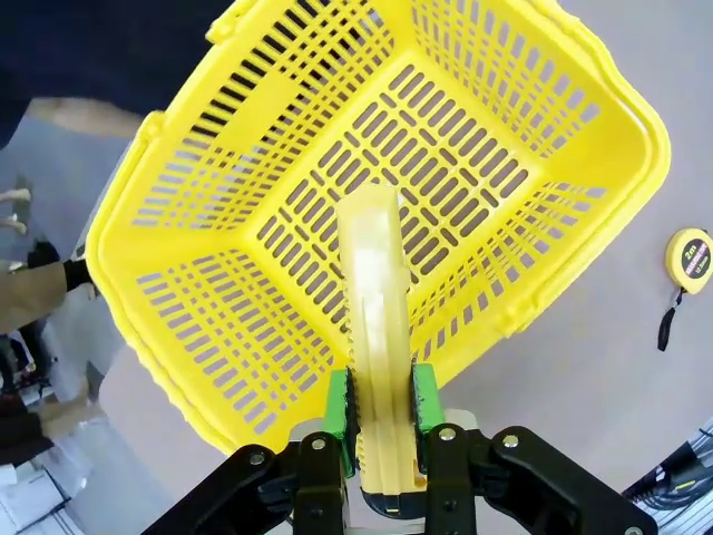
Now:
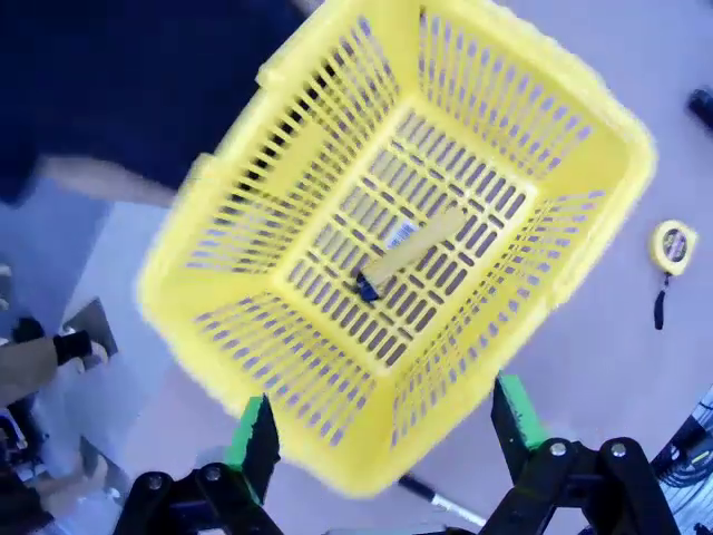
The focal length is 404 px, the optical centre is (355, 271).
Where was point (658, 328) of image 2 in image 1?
[661, 349]
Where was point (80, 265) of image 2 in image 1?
[98, 193]
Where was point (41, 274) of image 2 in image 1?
[60, 200]
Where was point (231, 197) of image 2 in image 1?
[176, 154]
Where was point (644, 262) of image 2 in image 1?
[658, 272]
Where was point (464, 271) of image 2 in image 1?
[445, 250]
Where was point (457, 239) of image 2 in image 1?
[442, 213]
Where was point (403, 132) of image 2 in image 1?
[398, 87]
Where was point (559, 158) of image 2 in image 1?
[565, 138]
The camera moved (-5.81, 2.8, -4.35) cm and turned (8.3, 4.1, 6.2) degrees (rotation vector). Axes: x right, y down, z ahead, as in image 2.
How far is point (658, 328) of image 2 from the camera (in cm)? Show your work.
Match in image 1: (661, 349)
Lens distortion: too large to triangulate
Depth ≈ 38.1 cm
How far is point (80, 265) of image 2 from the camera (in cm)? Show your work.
Match in image 1: (98, 193)
Lens distortion: too large to triangulate
Depth ≈ 168.4 cm
